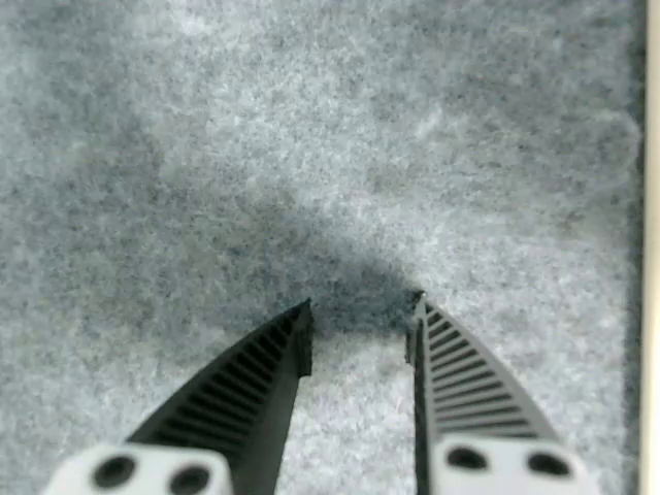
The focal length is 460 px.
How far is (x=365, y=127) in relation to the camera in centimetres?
11.4

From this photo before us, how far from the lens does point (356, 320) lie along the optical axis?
0.393ft

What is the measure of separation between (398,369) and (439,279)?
0.026 m

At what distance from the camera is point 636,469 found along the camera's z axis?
4.72 inches

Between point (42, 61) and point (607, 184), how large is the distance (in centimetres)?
14.3

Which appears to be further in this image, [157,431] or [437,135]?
[437,135]

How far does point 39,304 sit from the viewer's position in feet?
0.429

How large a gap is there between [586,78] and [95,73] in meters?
0.119

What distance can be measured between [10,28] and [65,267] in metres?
0.063

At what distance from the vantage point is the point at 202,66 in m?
0.115

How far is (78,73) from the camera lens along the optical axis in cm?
11.9

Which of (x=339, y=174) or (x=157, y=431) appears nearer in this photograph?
(x=157, y=431)

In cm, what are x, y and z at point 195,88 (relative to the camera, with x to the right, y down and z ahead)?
(-3.4, -4.0, 11.6)

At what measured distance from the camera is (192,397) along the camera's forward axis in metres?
0.087

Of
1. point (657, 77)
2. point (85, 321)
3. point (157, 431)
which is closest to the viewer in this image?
point (157, 431)

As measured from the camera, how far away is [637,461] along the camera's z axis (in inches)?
4.71

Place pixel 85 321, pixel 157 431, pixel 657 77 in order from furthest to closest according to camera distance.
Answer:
1. pixel 85 321
2. pixel 657 77
3. pixel 157 431

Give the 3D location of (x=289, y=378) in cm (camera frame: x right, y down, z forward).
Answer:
(-0.9, 3.0, 10.5)

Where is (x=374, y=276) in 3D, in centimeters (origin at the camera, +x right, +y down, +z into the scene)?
(1.1, 0.8, 11.8)

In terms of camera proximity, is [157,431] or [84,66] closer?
[157,431]

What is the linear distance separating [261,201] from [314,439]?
0.065m

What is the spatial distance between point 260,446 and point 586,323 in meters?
0.084

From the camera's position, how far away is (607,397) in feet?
0.386
